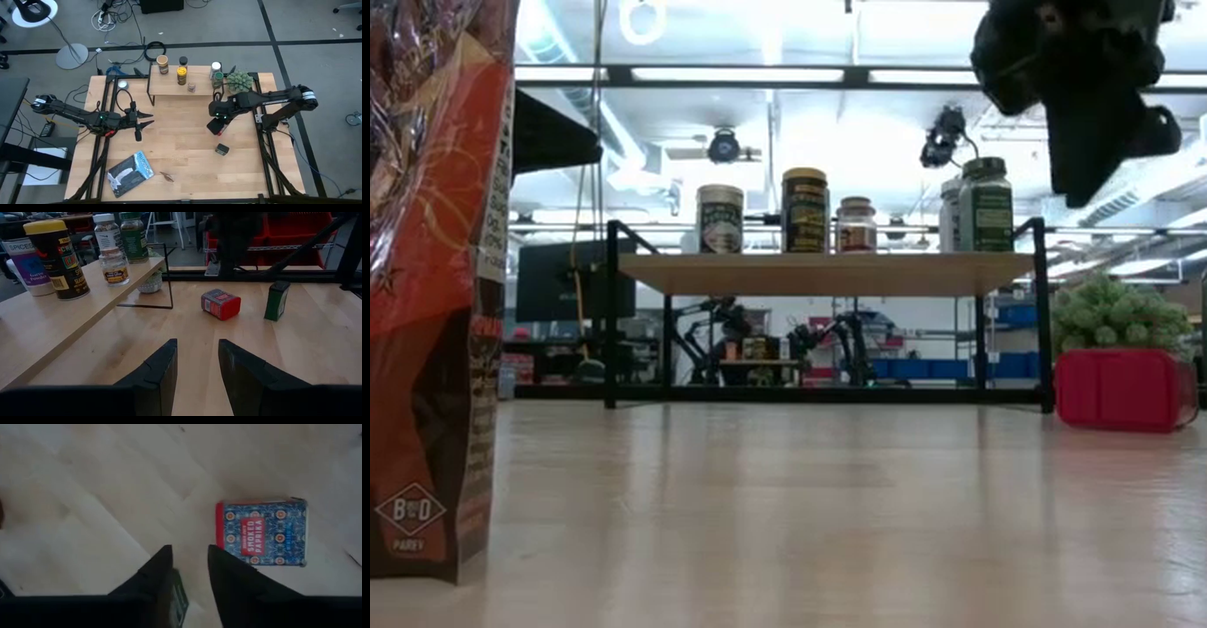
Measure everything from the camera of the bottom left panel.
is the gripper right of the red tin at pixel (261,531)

no

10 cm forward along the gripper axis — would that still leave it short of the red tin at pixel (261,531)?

no

